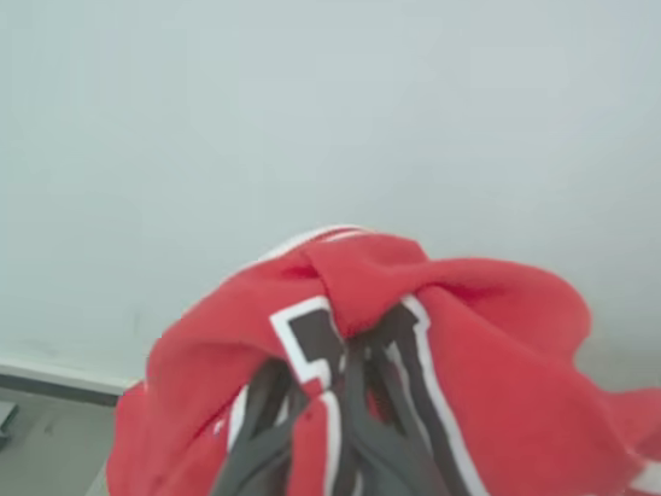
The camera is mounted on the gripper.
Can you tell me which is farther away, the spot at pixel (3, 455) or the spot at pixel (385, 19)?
spot at pixel (3, 455)
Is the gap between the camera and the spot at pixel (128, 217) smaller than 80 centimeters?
yes
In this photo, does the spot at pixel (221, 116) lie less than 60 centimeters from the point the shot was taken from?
yes
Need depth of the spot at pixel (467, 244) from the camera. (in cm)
50.1
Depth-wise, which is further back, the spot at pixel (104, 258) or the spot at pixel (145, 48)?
spot at pixel (104, 258)
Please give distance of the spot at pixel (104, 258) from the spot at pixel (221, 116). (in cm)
22.5
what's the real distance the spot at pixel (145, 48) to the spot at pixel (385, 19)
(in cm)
18.7
